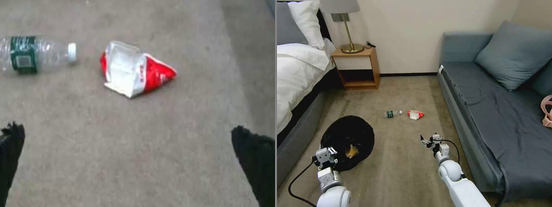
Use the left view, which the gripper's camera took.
the red-white snack bag @ (134, 68) longest visible dimension = 5.3 inches.
the red-white snack bag @ (134, 68) depth (from camera) = 20.4 inches.
